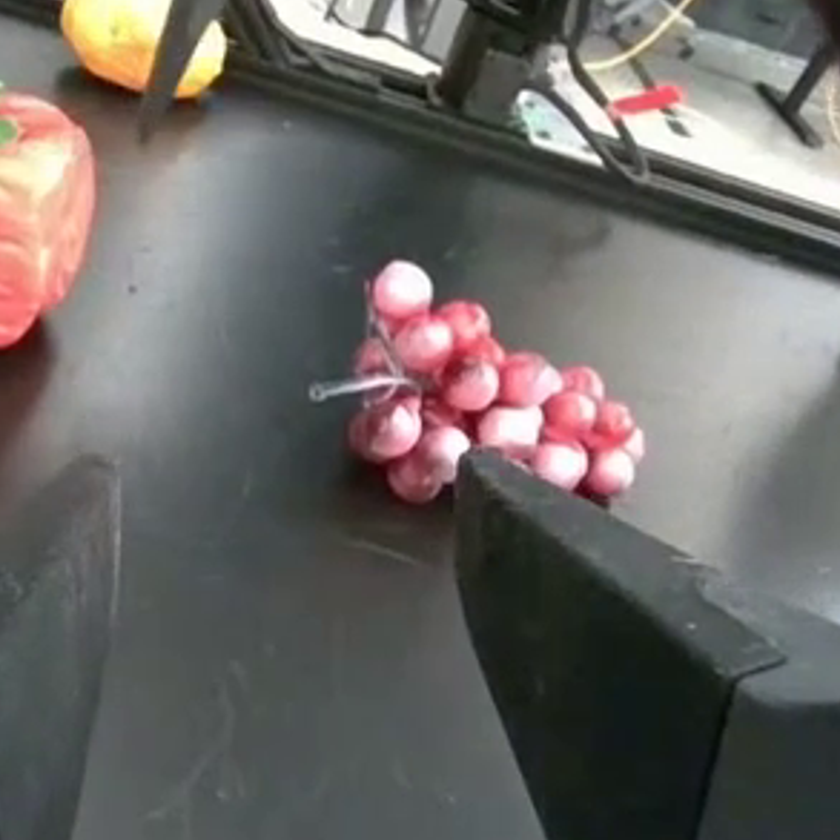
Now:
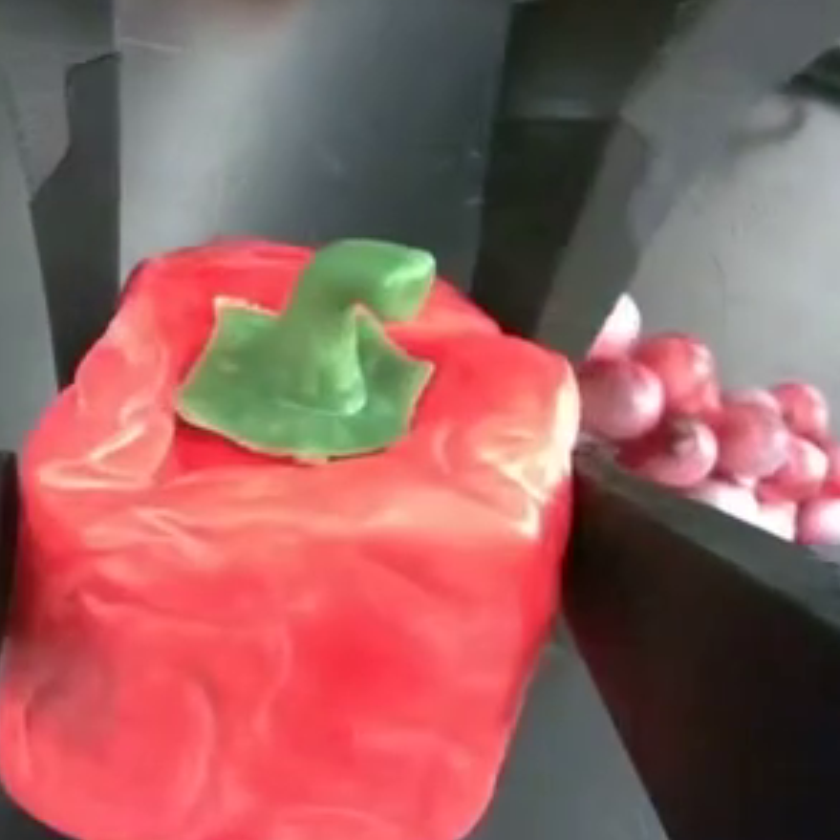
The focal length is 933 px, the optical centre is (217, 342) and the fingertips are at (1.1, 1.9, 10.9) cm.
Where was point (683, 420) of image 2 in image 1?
[470, 357]
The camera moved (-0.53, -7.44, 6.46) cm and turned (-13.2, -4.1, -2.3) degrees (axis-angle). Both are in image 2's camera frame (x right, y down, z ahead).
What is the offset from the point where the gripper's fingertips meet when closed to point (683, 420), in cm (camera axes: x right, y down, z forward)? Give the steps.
Same point in image 1: (470, 357)
Lens distortion: small
Corrected for the turn = (470, 357) rotated by (13.2, 4.1, 2.3) degrees = (554, 149)
Disparity in y = 149 - 420 = -271 px
Pixels from centre = 149 - 342 = -193 px
Depth = (focal length · move down - pixels from centre · move ahead) / disparity = (933 · (-7.44) - (-193) · 6.46) / (-271) = (-6941.52 - (-1246.78)) / (-271) = -5694.74 / (-271) = 21.0 cm
Right of the camera = (x - centre x) · depth / focal length = (683 - 217) · 21.0 / 933 = 10.5 cm
Down from the camera = (y - centre y) · depth / focal length = (420 - 342) · 21.0 / 933 = 1.8 cm
From the fingertips = (right, down, depth) - fingertips = (10.5, 1.8, 21.0) - (1.1, 1.9, 10.9) = (9.4, -0.1, 10.1) cm
Between the fingers? no
